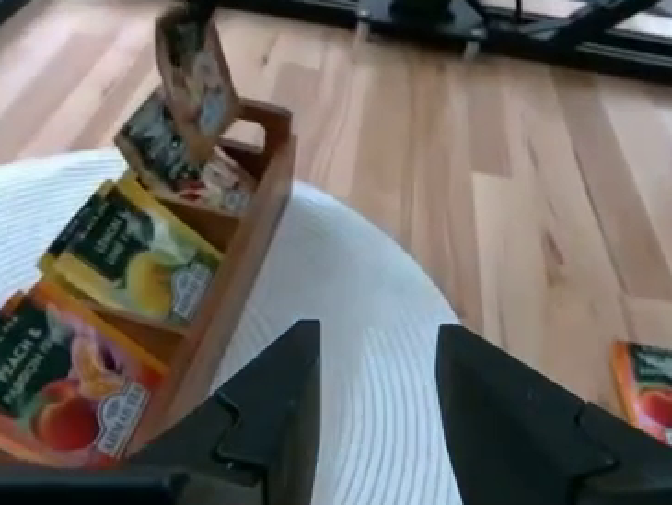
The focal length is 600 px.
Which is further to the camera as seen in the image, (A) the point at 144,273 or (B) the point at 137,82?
(B) the point at 137,82

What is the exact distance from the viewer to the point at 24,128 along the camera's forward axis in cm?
41.7

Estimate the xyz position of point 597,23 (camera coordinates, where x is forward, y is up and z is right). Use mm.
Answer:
(562, 218, 249)

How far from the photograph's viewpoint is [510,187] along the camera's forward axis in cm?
44.1

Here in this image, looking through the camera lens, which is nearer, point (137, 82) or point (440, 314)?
point (440, 314)

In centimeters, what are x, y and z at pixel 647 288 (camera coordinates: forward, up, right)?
(38.3, -2.3, 20.1)

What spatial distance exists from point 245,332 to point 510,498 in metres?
0.252

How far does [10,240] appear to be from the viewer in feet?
1.116

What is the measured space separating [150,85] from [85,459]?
1.096 ft

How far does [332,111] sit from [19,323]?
31.3cm

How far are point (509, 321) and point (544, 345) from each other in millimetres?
23

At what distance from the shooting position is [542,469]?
6.7cm

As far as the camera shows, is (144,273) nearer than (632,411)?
Yes

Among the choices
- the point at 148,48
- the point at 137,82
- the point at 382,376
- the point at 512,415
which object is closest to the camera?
the point at 512,415

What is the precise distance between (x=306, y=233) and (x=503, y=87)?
28.2 cm

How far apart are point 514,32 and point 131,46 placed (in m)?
0.359

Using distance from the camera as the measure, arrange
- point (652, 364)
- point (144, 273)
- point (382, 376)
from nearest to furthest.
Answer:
1. point (144, 273)
2. point (382, 376)
3. point (652, 364)

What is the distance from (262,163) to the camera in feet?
1.205

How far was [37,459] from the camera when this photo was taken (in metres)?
0.213

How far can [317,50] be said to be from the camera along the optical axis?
552 millimetres

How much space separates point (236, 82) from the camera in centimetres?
49.5

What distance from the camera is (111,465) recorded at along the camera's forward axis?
227 millimetres

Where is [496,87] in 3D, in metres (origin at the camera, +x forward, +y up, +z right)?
(0.546, 0.152, 0.147)
